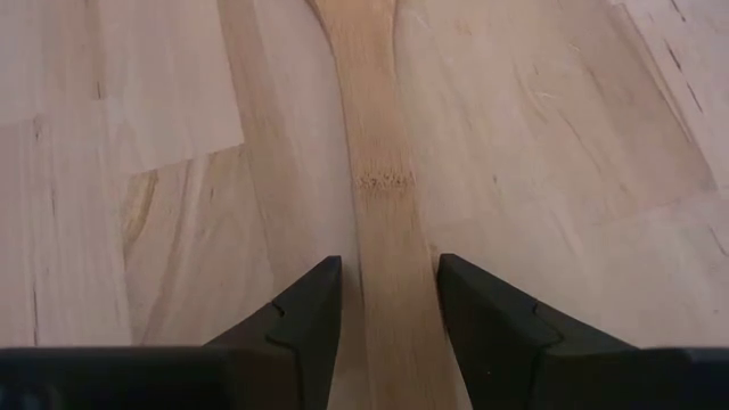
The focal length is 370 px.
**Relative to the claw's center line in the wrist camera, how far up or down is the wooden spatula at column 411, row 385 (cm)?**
2.5 centimeters down in the tool frame.

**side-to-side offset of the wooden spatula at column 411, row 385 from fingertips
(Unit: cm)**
Probably 0.3 centimeters right.

